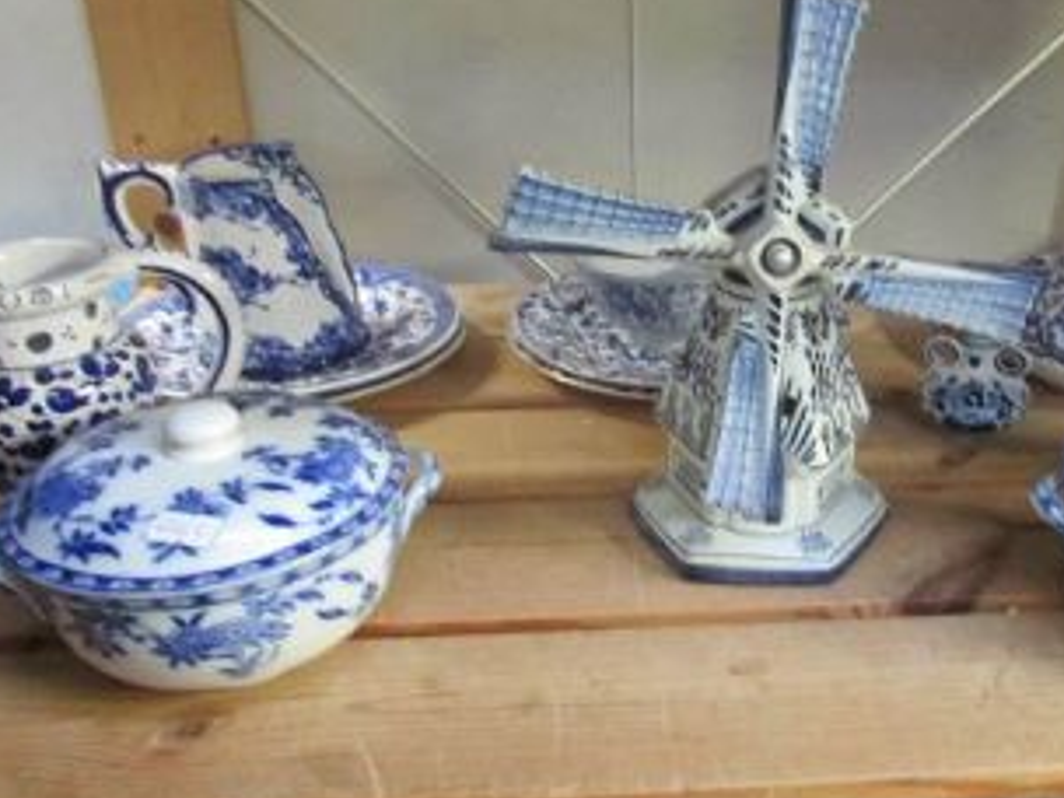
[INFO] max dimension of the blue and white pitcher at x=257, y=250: 6.7 in
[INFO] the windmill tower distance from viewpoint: 32.1 in
